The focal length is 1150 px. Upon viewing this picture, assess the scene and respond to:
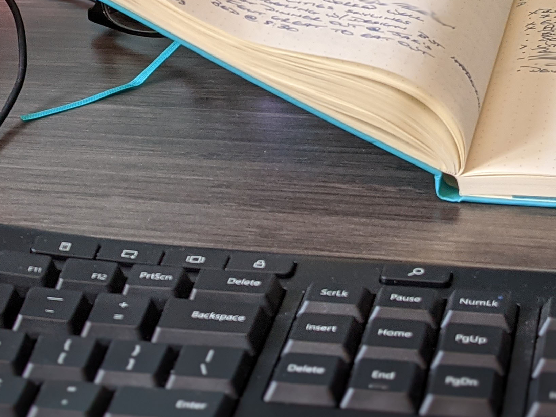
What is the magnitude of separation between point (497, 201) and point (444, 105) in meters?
0.05

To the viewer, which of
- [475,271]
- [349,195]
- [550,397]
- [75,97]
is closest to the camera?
[550,397]

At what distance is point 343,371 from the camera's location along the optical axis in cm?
35

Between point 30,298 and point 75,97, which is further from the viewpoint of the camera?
point 75,97

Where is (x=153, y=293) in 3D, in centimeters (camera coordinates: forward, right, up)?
(38, -4, -3)

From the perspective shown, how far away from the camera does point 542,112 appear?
0.50 m

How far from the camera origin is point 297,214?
18.3 inches

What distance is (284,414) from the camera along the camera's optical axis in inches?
13.4

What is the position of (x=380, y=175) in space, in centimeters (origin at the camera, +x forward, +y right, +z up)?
(49, 4, 1)

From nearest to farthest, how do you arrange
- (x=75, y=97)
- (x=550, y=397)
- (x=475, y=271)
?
(x=550, y=397)
(x=475, y=271)
(x=75, y=97)

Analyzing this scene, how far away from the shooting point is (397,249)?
1.45ft

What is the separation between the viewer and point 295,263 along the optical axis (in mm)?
404

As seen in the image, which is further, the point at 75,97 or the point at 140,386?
the point at 75,97

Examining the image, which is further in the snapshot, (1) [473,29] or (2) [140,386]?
(1) [473,29]

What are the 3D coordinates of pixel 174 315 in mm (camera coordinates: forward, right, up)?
(370, -33, -34)

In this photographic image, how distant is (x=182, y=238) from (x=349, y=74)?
3.7 inches

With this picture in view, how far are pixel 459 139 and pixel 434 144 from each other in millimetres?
11

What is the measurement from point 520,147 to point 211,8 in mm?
140

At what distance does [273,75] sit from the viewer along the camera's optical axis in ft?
1.57

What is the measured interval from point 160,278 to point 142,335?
0.03 m

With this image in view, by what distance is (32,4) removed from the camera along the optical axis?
2.15ft

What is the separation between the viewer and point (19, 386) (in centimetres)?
34
